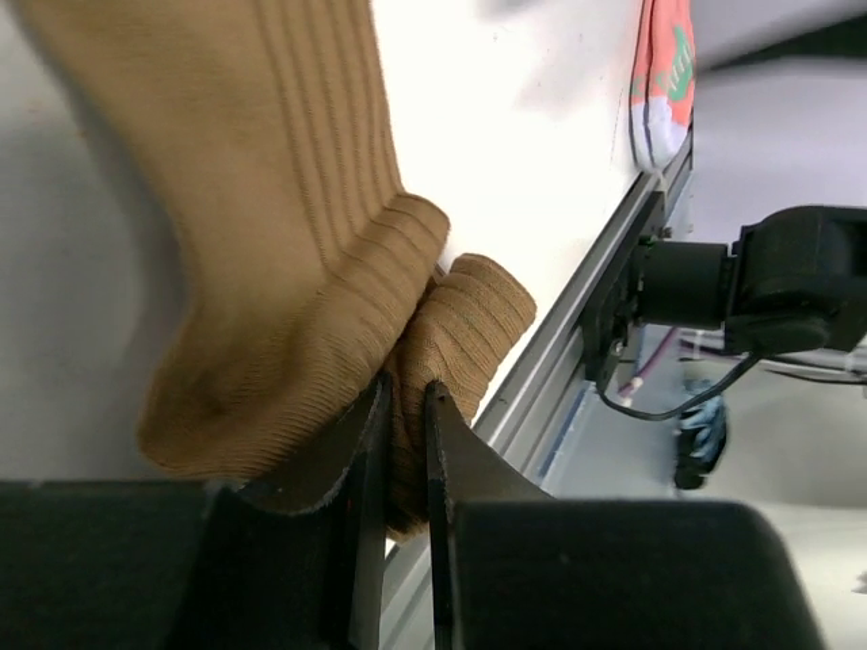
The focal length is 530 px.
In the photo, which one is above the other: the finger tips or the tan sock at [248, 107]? The tan sock at [248, 107] appears above the finger tips in the photo.
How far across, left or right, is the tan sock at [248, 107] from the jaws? About 3.0 centimeters to the left.
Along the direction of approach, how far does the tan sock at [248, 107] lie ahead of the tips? Roughly 1.6 centimeters ahead of the tips.
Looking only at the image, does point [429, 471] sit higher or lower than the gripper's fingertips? Point [429, 471] is lower in the image.
